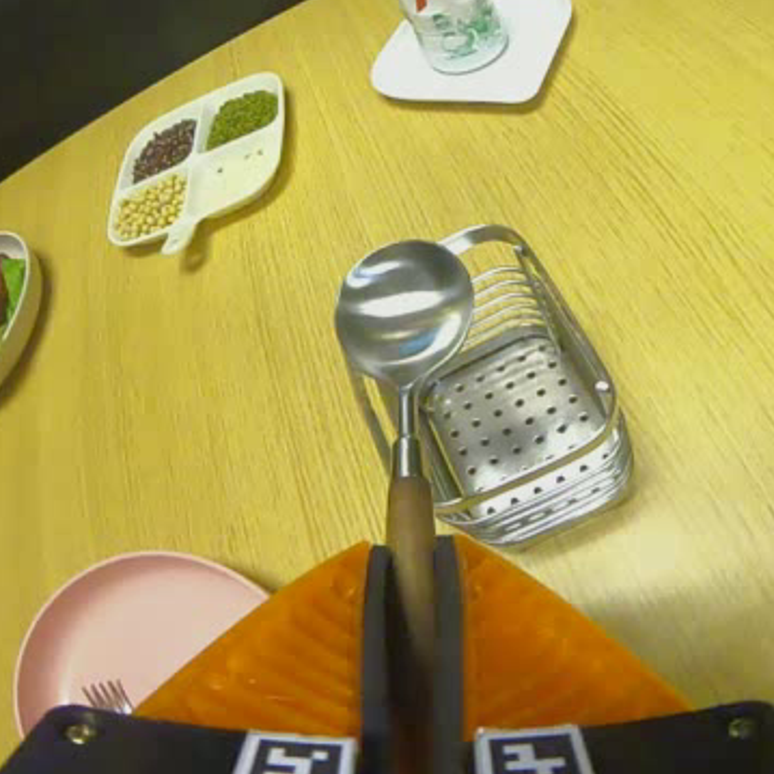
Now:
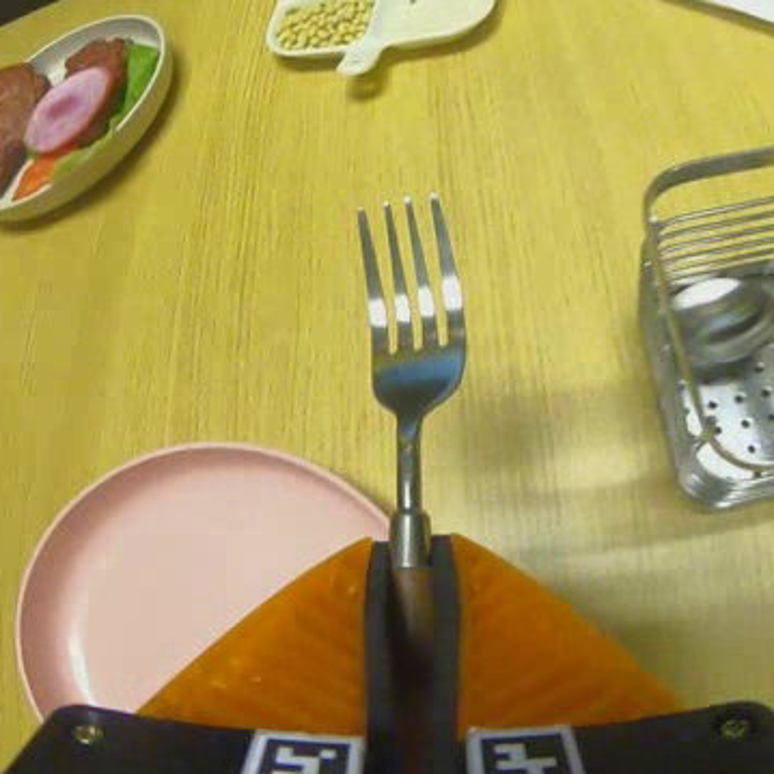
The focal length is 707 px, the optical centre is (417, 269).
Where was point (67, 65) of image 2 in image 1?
out of view
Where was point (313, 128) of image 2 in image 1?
[159, 304]
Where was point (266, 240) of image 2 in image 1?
[137, 406]
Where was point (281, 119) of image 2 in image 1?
[133, 302]
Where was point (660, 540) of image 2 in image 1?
hidden
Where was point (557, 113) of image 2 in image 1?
[342, 242]
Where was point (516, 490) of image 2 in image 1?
hidden
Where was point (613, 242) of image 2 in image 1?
hidden
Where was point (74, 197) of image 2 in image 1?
out of view
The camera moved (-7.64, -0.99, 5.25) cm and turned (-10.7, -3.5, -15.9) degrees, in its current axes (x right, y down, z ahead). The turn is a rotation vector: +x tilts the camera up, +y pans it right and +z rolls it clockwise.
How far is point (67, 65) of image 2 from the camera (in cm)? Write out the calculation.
Match in image 1: out of view, so can't triangulate
Estimated depth ~ 51.3 cm
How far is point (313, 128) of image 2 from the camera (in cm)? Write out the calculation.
Match in image 1: (159, 304)
Lens distortion: too large to triangulate
Estimated depth ~ 40.9 cm
